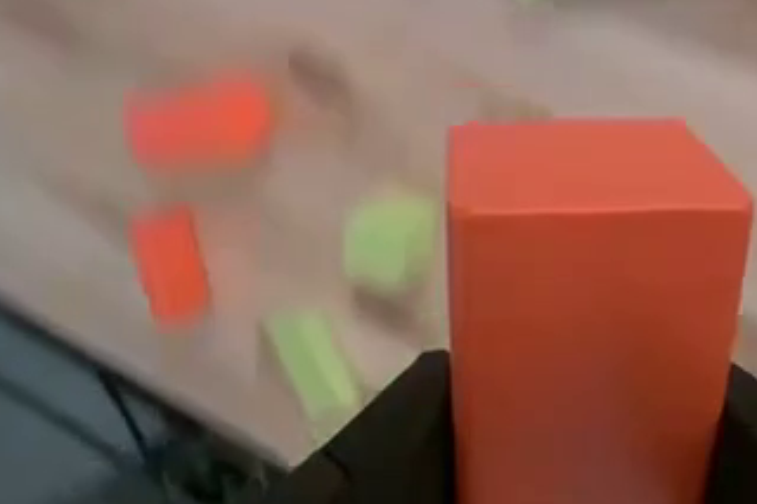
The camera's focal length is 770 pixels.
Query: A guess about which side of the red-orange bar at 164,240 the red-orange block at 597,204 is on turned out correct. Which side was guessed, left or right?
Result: right
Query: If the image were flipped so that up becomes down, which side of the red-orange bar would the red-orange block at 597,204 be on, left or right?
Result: right
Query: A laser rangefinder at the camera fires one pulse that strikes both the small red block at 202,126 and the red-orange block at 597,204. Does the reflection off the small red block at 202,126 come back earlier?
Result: no
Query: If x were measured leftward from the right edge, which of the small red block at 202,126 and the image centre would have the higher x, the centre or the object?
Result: the object
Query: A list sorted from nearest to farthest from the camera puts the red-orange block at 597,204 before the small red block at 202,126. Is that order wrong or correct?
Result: correct
